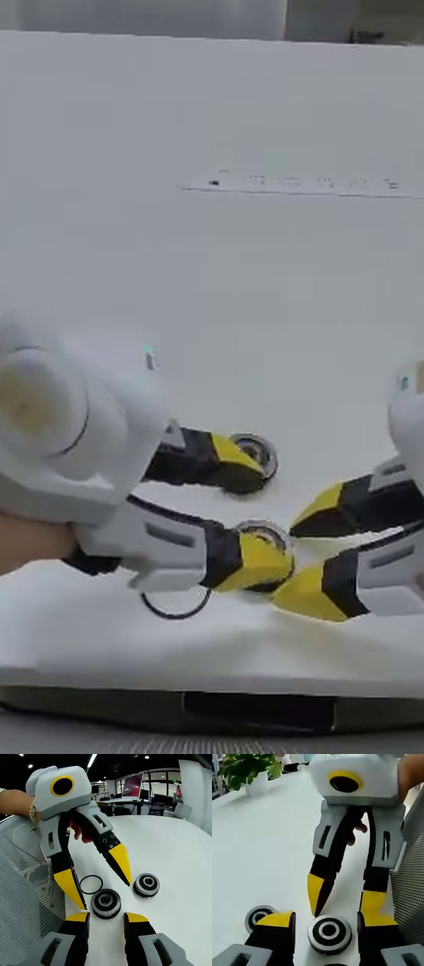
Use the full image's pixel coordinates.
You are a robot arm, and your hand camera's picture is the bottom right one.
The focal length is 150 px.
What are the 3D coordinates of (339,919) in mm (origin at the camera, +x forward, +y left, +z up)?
(145, -20, -61)

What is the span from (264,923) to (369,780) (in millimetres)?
126

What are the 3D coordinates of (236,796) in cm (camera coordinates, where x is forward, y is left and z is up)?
(86.8, 56.7, 41.5)

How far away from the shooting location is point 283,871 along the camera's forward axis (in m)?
0.24

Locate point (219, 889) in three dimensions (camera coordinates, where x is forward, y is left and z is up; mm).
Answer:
(212, 164, -53)

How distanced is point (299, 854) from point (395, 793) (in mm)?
198

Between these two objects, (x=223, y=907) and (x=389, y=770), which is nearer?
(x=389, y=770)

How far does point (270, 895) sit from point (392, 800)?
0.19 meters

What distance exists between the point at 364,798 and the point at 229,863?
0.27 metres

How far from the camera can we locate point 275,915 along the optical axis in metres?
0.10

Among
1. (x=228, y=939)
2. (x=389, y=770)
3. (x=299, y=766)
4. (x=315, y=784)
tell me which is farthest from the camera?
(x=299, y=766)

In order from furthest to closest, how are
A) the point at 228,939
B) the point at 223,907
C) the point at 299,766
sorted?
the point at 299,766 → the point at 223,907 → the point at 228,939

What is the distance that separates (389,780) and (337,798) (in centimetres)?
5.5

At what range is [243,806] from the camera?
0.59m

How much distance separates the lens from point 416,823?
20.6 cm

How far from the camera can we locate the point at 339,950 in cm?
12.7

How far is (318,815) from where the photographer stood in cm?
40.9

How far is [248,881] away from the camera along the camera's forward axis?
225 mm

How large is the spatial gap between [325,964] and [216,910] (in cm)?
16.6

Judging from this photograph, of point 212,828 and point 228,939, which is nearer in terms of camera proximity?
point 228,939

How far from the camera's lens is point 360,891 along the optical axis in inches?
7.60

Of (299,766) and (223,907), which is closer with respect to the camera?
(223,907)

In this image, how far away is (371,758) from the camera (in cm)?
7.9
